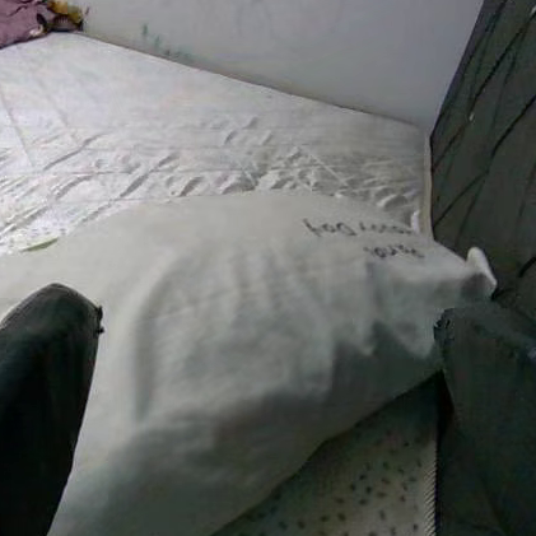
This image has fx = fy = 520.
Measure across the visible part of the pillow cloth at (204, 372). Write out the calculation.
Physical span ≈ 27.7 cm
Opposite edges: (102, 222), (279, 482)
Apparent span = sqrt((279 - 102)^2 + (482 - 222)^2) = 315 px
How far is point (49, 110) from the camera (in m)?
1.070
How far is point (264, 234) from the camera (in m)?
0.484
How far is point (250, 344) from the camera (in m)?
0.390
